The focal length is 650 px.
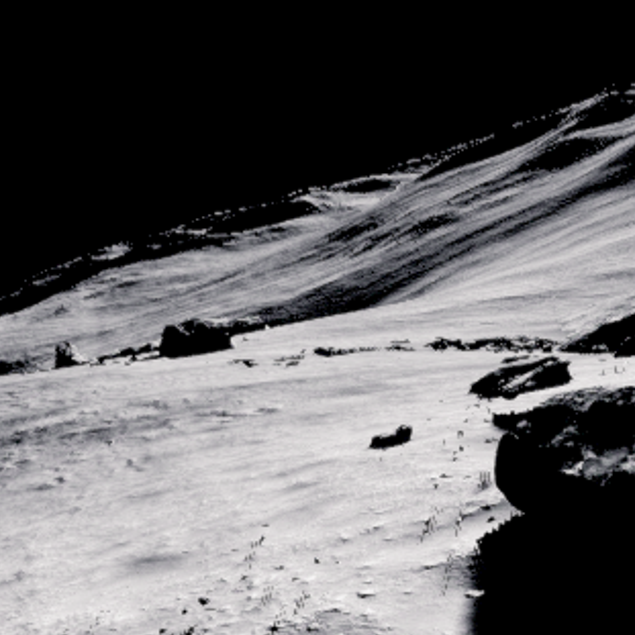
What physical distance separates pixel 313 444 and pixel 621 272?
180ft

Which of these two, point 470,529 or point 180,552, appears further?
point 180,552

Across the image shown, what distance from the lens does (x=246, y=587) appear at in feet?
13.4

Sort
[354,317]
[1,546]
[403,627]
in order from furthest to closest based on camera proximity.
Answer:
1. [354,317]
2. [1,546]
3. [403,627]

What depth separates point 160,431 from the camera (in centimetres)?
1773

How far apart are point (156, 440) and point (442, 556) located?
1423 centimetres

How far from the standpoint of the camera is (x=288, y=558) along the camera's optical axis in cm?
461

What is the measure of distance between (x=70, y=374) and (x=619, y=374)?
3774cm

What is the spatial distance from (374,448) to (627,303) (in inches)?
1330

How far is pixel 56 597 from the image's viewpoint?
5.68 meters

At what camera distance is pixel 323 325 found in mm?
61925

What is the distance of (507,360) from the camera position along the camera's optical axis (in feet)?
65.9

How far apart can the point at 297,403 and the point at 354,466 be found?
10.7 metres

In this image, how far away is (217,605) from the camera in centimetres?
380

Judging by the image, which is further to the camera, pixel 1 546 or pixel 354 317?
pixel 354 317

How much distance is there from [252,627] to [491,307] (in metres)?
52.3

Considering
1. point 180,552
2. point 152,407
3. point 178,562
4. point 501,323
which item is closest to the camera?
point 178,562

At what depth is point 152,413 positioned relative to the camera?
69.7 feet

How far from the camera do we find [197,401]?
21881 millimetres

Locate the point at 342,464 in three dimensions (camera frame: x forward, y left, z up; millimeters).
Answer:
(7721, -272, -1795)

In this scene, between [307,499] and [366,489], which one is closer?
[366,489]

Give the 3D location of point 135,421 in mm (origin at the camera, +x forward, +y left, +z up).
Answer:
(20251, 5892, -3426)

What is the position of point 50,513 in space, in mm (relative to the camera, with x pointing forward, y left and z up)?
(11432, 5084, -3738)
